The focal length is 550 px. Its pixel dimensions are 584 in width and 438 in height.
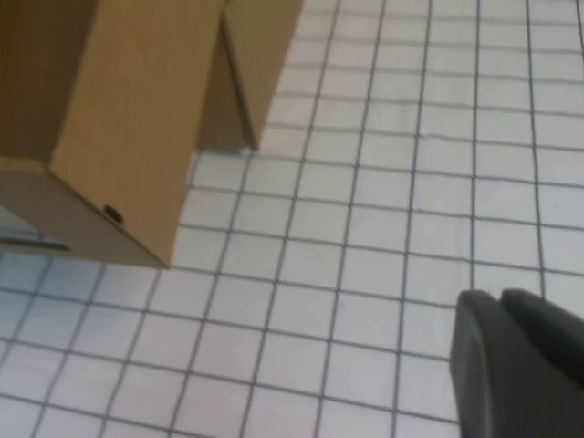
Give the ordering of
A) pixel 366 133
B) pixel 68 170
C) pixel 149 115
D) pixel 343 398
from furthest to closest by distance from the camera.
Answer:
pixel 366 133 → pixel 343 398 → pixel 149 115 → pixel 68 170

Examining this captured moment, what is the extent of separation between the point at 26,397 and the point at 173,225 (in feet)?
0.615

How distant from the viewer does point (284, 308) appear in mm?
417

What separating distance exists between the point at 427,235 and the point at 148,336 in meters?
0.229

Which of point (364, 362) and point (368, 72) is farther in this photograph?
point (368, 72)

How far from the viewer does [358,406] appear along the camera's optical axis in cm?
37.0

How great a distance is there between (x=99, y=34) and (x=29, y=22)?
10.74 inches

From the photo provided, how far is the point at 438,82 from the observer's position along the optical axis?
52.5cm

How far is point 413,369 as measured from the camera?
37.9cm

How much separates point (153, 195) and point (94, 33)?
0.307 ft

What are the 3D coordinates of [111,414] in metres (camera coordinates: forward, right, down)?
(0.385, -0.120, 0.132)

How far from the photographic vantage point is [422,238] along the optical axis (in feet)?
1.431

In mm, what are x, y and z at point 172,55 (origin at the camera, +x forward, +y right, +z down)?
(306, -62, -94)

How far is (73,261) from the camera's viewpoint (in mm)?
459

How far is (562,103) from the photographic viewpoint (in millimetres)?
494

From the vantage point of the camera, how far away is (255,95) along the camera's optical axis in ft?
1.565

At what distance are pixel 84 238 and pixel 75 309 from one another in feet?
0.572

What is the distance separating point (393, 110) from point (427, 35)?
107 millimetres

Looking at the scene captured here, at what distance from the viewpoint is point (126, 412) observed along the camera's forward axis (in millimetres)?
385

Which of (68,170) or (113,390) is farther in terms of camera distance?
(113,390)

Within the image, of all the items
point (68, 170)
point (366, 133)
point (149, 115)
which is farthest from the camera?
point (366, 133)

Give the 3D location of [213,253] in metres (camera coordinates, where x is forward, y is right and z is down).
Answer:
(0.452, -0.059, 0.023)

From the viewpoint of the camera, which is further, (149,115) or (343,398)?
(343,398)
